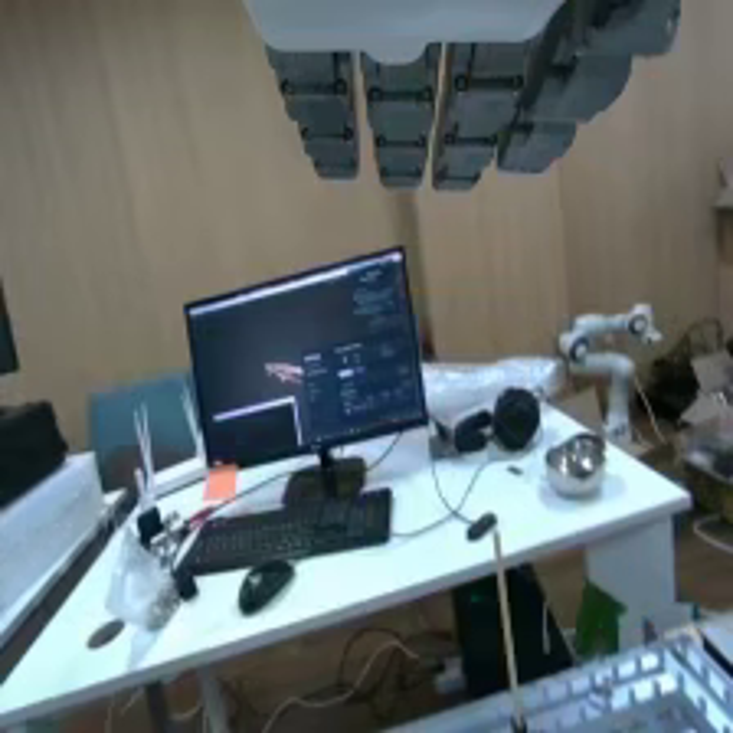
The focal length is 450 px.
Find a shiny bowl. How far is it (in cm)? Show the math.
Position in the image: (577, 466)
Opposite edges: (548, 464), (603, 464)
Apparent size = 603 − 548 = 55 px
Physical size ≈ 10.1 cm
Depth = focal length × physical size ÷ apparent size = 450 × 10.1 ÷ 55 = 82.6 cm
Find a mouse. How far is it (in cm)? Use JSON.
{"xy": [263, 584], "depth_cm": 78.3}
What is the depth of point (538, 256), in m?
2.601
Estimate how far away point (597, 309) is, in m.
3.042
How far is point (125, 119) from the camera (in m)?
2.615
